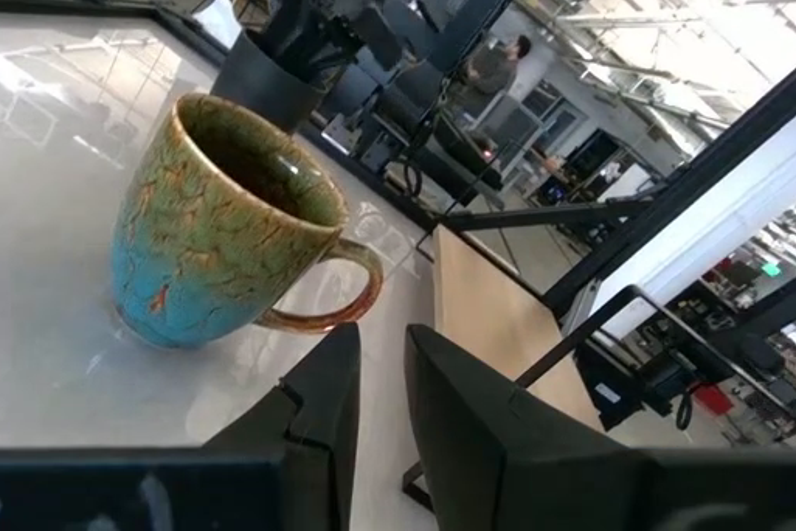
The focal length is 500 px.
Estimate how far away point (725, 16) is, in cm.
363.1
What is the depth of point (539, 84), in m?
4.200
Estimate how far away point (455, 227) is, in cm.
77.2
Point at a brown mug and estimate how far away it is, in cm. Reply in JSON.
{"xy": [225, 227], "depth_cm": 21.7}
